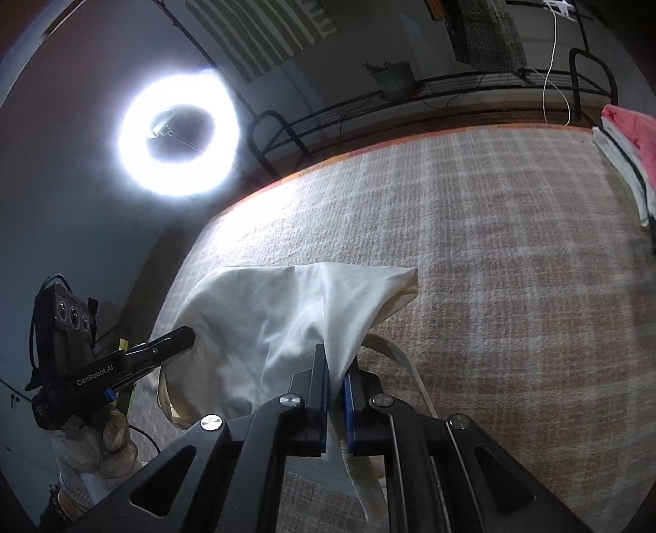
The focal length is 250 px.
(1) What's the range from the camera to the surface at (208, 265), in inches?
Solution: 16.9 in
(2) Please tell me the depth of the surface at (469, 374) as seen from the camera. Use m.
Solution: 0.139 m
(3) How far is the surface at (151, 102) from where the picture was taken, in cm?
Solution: 30.1 cm
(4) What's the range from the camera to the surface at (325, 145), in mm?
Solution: 1169 mm
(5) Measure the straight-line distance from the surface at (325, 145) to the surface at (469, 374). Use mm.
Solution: 1295 mm
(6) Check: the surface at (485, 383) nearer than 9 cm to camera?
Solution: no
